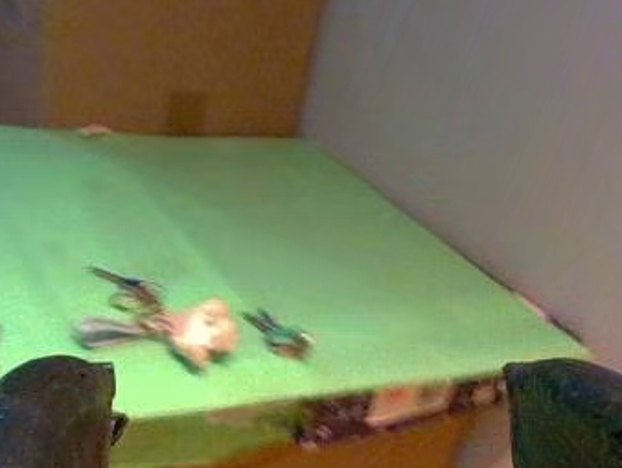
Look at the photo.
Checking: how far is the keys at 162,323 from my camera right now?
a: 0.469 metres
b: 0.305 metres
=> a: 0.469 metres
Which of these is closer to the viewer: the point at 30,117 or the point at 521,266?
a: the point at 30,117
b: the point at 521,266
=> b: the point at 521,266
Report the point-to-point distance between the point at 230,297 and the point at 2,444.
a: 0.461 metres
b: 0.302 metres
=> a: 0.461 metres
